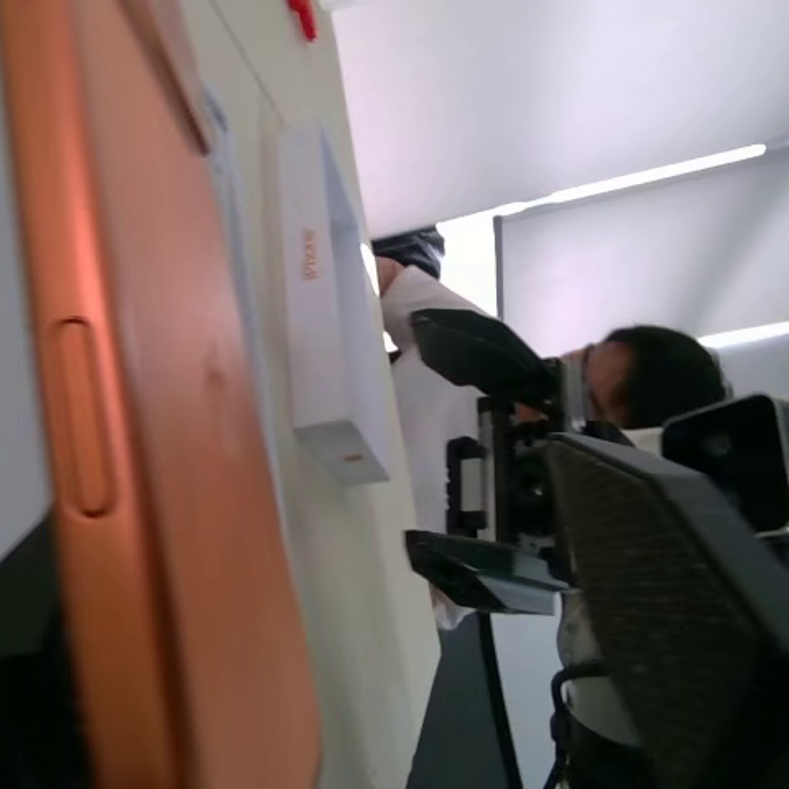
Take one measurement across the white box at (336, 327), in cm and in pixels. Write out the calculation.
Actual span ≈ 19.0 cm
Endpoints: (326, 140), (345, 483)
Apparent span = √((345 − 326)² + (483 − 140)²) = 344 px
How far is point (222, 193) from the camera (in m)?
0.25
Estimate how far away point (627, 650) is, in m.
0.08
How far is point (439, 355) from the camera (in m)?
0.21
